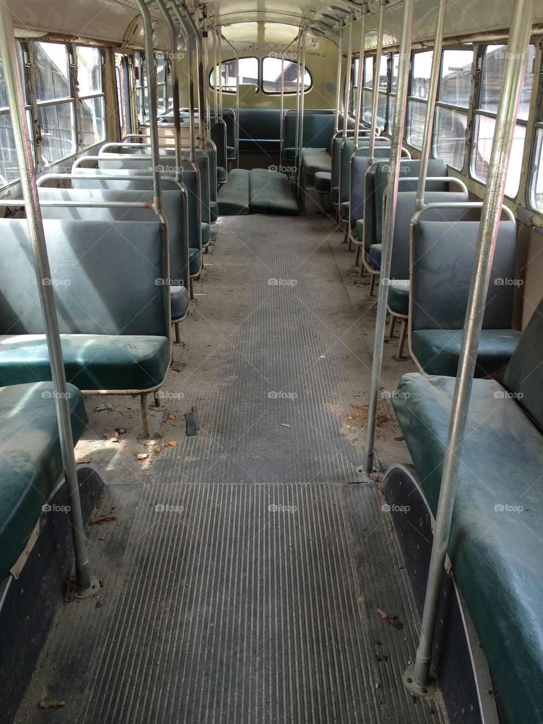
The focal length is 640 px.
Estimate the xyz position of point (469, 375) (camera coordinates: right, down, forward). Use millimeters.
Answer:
(471, 32, 1516)

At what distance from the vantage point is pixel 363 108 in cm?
1062

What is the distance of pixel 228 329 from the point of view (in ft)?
16.4

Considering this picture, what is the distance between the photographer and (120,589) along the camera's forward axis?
2.36m

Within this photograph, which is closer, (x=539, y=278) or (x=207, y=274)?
(x=539, y=278)

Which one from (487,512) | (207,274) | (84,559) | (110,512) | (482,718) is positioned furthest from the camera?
(207,274)

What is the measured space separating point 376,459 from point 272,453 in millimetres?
534

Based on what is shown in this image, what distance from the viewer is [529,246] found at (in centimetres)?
380

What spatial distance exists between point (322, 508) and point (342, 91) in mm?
10846

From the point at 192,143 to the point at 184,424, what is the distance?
2.90 meters

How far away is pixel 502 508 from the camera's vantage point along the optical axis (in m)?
1.96

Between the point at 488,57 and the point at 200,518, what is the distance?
4091mm

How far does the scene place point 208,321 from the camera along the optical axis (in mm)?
5156

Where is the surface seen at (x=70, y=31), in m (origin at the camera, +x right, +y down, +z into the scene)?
(-1.76, -2.91, 5.61)

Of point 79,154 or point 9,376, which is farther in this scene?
point 79,154

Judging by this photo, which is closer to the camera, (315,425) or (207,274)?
(315,425)

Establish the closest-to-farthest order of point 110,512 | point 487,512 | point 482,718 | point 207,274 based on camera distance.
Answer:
point 482,718 < point 487,512 < point 110,512 < point 207,274

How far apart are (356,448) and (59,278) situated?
1.87 meters

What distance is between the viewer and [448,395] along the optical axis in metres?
2.64

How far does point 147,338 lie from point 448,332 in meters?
1.64

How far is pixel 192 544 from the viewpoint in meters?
2.61

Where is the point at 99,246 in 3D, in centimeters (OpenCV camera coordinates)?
(-94, -63, 350)

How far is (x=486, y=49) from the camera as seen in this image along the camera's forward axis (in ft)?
15.7
